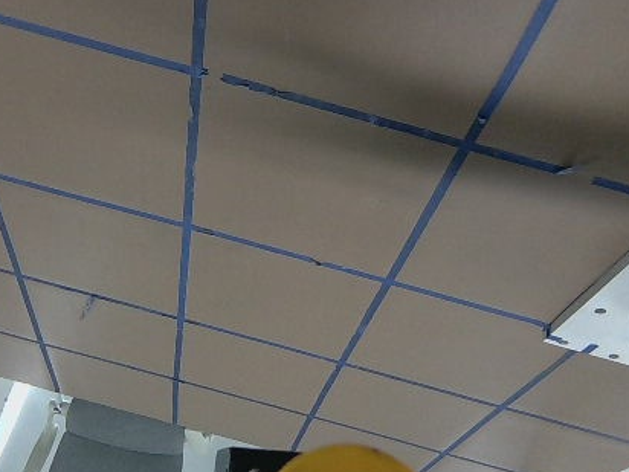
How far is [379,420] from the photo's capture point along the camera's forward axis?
1166 mm

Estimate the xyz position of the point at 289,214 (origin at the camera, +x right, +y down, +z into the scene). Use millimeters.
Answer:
(-27, -22, 749)

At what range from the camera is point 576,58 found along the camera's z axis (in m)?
0.53

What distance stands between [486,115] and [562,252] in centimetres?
20.1

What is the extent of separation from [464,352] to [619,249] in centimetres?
28.1

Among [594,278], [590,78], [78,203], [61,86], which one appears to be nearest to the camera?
[590,78]

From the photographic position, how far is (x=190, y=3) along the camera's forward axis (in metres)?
0.55

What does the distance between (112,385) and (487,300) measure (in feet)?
2.53

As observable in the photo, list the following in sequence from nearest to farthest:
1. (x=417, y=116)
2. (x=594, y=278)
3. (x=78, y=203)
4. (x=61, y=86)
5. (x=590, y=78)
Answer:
1. (x=590, y=78)
2. (x=417, y=116)
3. (x=61, y=86)
4. (x=594, y=278)
5. (x=78, y=203)

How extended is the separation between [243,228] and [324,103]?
0.22 m

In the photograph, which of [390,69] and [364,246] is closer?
[390,69]

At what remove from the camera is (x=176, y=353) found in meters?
1.11

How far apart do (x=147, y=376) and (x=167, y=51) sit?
0.76 metres

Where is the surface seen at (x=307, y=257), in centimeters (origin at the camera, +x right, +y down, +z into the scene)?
(-0.8, 2.4, 80.9)

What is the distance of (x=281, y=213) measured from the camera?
74.9 centimetres

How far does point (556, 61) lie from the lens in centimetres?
53.3

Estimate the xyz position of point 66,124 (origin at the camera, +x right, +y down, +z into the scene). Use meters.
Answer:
(-0.246, -0.111, 0.696)

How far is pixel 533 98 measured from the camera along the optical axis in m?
0.56

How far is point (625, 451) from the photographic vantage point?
1.08 m

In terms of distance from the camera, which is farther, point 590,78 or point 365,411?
point 365,411

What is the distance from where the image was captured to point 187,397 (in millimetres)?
1261

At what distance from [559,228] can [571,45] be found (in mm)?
216

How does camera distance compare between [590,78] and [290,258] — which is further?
[290,258]
